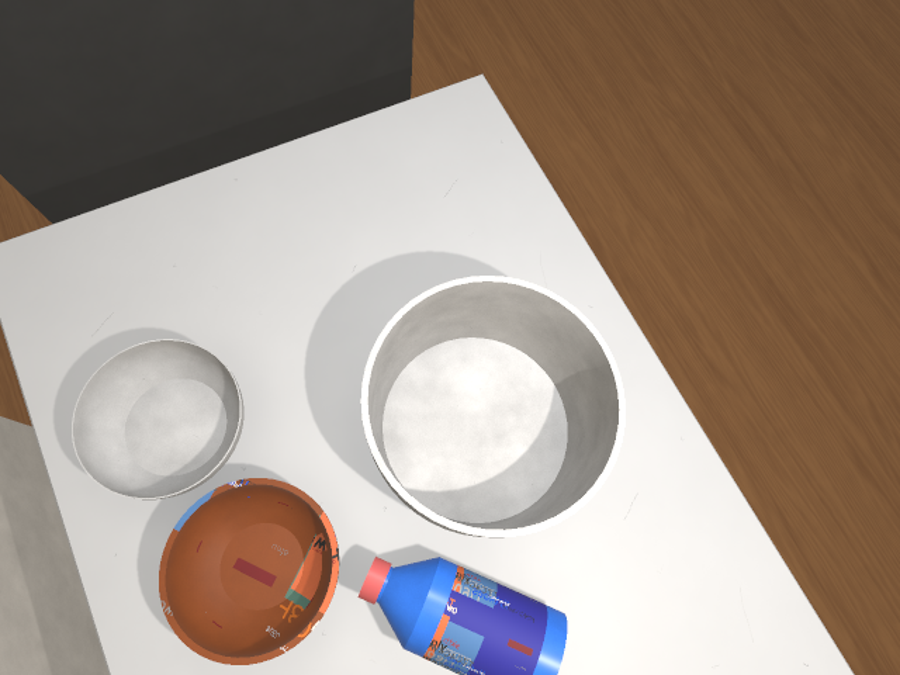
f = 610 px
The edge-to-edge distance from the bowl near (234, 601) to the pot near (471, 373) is 2 inches.
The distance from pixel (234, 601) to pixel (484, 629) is 7 inches.
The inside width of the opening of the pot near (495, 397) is 7 inches.
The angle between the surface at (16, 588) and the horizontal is 90 deg.
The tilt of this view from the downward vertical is 20 deg.
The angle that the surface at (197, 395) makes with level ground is 0 deg.
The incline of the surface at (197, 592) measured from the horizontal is 46 deg.
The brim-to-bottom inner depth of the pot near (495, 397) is 4 inches.
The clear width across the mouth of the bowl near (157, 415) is 5 inches.
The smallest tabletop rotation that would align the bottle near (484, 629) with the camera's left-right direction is 23 deg.
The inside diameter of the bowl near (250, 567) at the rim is 4 inches.
